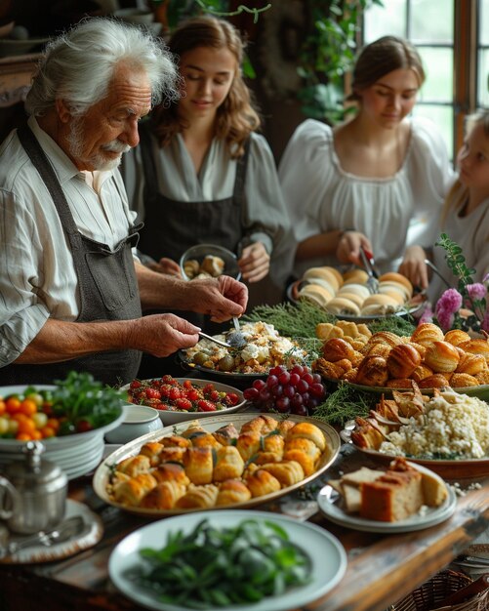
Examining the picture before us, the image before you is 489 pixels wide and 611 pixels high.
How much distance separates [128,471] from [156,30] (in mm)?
2799

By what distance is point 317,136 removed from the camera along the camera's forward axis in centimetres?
439

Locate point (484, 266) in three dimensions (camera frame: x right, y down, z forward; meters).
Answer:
(1.05, -0.17, 3.73)

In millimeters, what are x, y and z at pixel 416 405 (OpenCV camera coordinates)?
(437, 254, 2170)

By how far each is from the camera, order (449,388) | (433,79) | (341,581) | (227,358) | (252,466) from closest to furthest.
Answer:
(341,581) < (252,466) < (449,388) < (227,358) < (433,79)

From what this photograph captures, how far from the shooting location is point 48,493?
5.17ft

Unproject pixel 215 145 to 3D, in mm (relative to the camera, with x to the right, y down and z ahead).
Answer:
(-135, -734, 3928)

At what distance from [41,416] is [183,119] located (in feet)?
7.68

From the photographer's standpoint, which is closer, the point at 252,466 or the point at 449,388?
the point at 252,466

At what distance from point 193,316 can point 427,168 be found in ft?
4.85

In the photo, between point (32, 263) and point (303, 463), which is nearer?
point (303, 463)

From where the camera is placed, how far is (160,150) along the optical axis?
388 cm

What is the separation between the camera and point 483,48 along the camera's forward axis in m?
4.97

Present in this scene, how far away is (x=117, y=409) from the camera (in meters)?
1.80

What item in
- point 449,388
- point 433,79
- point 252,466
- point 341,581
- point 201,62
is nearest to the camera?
point 341,581

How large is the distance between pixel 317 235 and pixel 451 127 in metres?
1.44

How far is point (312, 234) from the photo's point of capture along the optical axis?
4.42m

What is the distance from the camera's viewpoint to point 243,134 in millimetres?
3920

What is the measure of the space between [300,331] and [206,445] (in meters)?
1.11

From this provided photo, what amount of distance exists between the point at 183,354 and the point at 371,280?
115 centimetres

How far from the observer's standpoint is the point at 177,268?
11.5ft

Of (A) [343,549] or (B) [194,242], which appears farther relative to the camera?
(B) [194,242]

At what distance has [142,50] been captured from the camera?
2.53 metres
